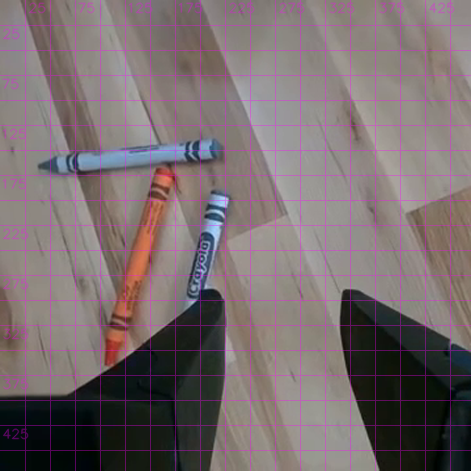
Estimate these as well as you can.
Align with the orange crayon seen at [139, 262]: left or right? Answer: left
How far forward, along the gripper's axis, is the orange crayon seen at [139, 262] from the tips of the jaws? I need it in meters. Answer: 0.078 metres
